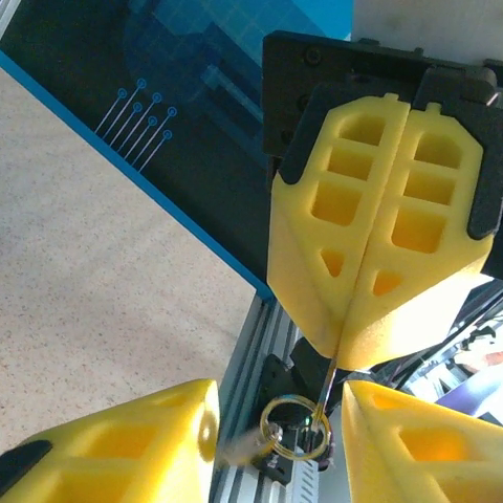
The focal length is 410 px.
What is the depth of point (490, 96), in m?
0.104
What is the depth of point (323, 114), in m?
0.104
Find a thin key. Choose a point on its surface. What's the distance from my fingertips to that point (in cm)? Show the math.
Where the fingertips would meet: at (280, 400), depth ≈ 9.3 cm
Thin key: at (249, 445), depth ≈ 48.0 cm
Ahead = object depth - fingertip depth = 48.0 - 9.3 = 38.7 cm
Right of the fingertips ≈ -3.0 cm
Down from the fingertips ≈ 19.6 cm
Distance = sqrt(ahead^2 + right^2 + down^2) = sqrt(38.7^2 + (-3.0)^2 + 19.6^2) = 43.5 cm
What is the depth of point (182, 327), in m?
0.548
